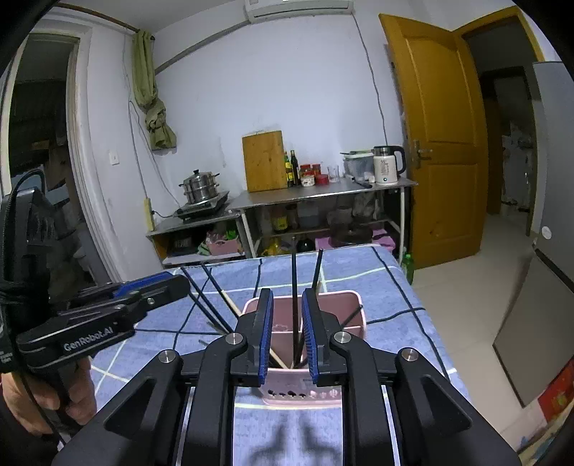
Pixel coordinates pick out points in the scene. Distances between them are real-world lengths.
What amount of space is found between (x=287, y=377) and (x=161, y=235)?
1.564 m

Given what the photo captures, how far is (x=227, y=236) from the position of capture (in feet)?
4.553

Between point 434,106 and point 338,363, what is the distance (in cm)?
164.2

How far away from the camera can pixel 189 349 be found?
383 mm

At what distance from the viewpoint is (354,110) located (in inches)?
54.75

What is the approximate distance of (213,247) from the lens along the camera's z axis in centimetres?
138.8

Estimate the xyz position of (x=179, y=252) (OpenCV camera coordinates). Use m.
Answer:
(-0.777, 0.083, 1.504)

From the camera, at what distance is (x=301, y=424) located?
0.735ft

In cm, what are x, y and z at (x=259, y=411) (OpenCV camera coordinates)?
(-3.7, 24.9, 25.1)

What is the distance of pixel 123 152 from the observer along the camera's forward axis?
3.699ft

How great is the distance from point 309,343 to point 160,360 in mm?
58

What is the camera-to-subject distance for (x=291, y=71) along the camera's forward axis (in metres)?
1.300

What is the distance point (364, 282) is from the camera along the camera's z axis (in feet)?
1.575

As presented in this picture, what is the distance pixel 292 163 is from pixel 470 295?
1.617 meters

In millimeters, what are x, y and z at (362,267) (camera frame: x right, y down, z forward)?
(196, 68, 535)

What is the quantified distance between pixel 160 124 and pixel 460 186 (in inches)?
92.98

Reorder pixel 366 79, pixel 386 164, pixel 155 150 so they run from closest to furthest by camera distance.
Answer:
pixel 386 164, pixel 366 79, pixel 155 150

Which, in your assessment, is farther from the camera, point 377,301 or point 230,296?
point 230,296

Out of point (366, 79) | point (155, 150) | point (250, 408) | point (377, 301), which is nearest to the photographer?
point (250, 408)

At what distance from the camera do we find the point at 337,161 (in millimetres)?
1564

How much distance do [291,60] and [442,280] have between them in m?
1.999

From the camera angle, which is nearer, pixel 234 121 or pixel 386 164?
pixel 386 164
